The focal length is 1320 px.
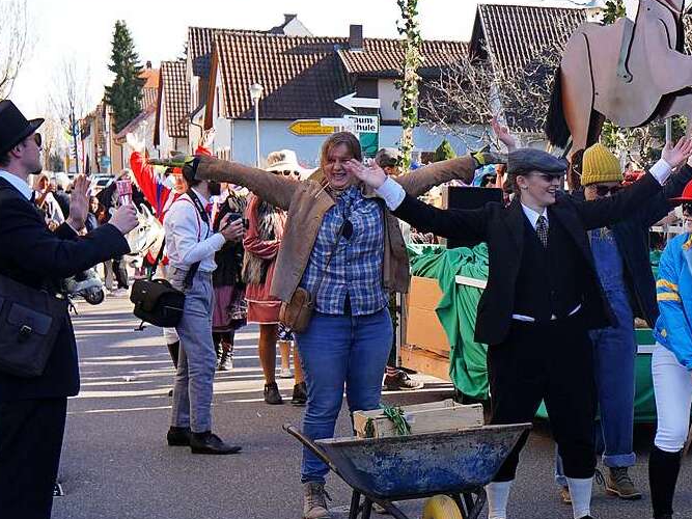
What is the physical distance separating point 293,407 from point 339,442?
5381 mm

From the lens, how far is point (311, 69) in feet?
185

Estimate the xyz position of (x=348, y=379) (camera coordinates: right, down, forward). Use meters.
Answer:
(0.01, 0.62, 6.84)

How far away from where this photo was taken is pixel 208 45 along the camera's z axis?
215 ft

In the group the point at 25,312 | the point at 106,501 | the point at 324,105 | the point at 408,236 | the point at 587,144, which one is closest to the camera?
the point at 25,312

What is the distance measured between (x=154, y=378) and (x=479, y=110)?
30077 millimetres

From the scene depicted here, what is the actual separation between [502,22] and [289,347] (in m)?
37.1

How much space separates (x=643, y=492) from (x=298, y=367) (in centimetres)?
383

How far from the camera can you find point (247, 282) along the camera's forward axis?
33.9 ft

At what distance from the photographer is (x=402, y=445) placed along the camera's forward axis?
17.5 feet

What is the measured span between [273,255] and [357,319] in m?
3.61

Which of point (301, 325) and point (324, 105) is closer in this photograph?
point (301, 325)

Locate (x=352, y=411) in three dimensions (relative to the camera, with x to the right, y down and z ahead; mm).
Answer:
(32, 775, 6709)

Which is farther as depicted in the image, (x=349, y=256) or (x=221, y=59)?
(x=221, y=59)

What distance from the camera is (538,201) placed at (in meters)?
6.16

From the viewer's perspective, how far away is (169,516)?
280 inches

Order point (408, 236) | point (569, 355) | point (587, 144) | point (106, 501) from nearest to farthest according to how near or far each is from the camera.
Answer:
point (569, 355)
point (106, 501)
point (587, 144)
point (408, 236)

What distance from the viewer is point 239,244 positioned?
1110 cm

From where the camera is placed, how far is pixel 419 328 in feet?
34.5

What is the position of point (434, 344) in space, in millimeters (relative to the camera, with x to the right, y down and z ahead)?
(685, 656, 10206)

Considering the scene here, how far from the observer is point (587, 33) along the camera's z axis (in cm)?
956

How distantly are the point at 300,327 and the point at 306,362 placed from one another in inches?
7.7

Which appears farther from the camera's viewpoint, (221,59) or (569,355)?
(221,59)
